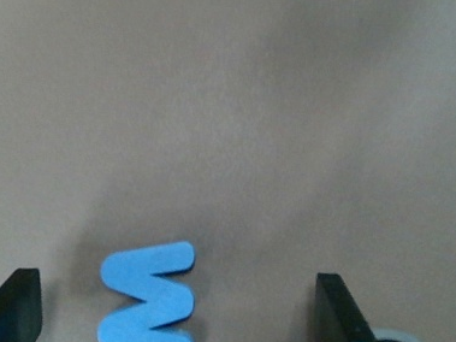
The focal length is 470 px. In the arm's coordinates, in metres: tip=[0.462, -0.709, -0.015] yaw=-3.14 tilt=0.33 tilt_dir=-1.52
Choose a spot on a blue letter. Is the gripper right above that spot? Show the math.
Blue letter: pixel (128, 331)
Spot straight below the gripper: (179, 296)
Offset right in the picture ≈ -0.016 m
Offset up in the picture ≈ -0.009 m
Picture right, in the arm's axes = (cos(yaw), sin(yaw)) = (cos(-3.14), sin(-3.14)) = (-1.000, -0.002)
Picture up, in the arm's axes = (-sin(yaw), cos(yaw)) = (0.002, -1.000)
Move = offset right · picture right + offset up · picture up = -0.016 · (-1.000, -0.002) + (-0.009) · (0.002, -1.000) = (0.016, 0.009) m
Target = tip + move = (0.462, -0.709) + (0.016, 0.009) = (0.478, -0.700) m
Length of the move = √(0.016² + 0.009²) = 0.018 m
Lined up (within 0.02 m)? 0.018 < 0.02, so yes
